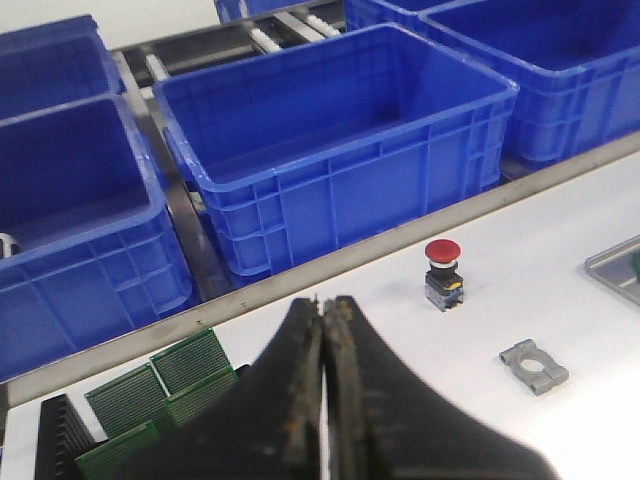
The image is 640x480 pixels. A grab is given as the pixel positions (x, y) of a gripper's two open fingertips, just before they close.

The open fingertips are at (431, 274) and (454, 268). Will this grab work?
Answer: No

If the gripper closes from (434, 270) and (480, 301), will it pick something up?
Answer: No

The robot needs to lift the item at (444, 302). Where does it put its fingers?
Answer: [[415, 270], [469, 272]]

